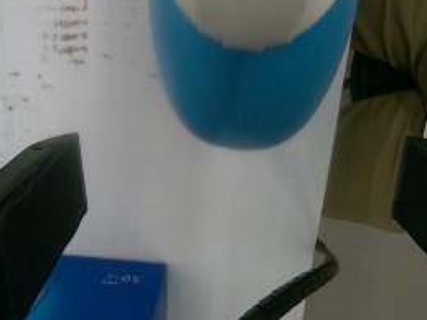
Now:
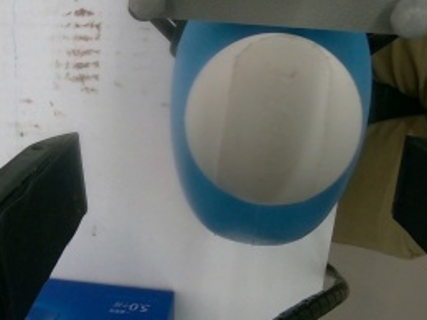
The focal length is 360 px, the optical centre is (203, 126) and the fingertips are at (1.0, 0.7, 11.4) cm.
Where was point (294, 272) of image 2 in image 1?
[286, 248]
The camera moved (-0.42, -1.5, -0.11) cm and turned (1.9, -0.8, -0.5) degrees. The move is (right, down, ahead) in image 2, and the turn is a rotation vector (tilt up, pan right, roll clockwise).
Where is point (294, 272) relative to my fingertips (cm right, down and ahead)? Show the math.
Match in image 1: (286, 248)
Lens distortion: small, but there's too little parallax to triangulate reliably
Depth by eye ~ 33.4 cm
Right of the camera ~ 8.5 cm
Down from the camera ~ 13.7 cm
Offset = (right, down, depth) - fingertips = (8.5, 13.7, 33.4) - (1.0, 0.7, 11.4) = (7.5, 13.0, 22.0) cm
Between the fingers? no
